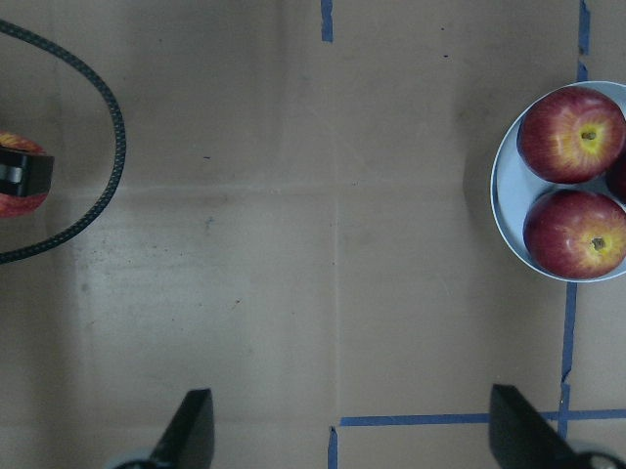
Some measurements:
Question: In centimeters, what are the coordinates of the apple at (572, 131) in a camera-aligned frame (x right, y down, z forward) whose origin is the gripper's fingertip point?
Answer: [19.2, -13.9, 19.9]

